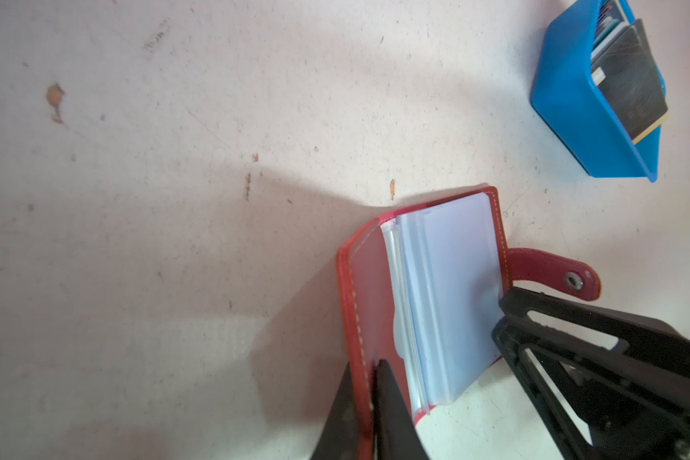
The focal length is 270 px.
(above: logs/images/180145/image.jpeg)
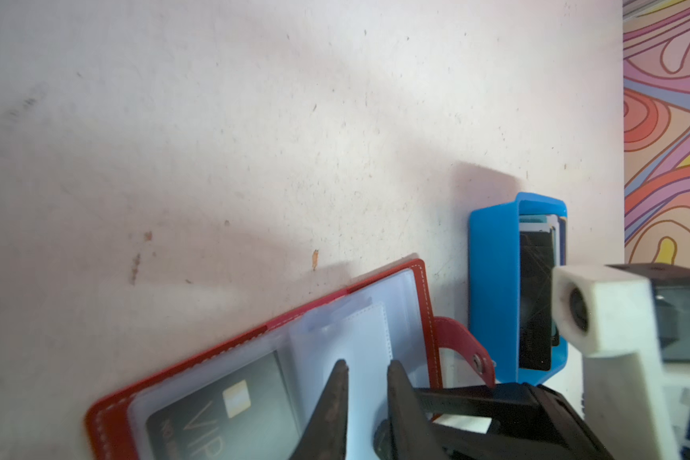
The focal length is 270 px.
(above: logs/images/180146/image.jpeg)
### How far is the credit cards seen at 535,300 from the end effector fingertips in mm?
It measures 156mm.

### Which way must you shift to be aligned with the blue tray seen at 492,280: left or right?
Should be right.

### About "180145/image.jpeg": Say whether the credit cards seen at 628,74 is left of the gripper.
no

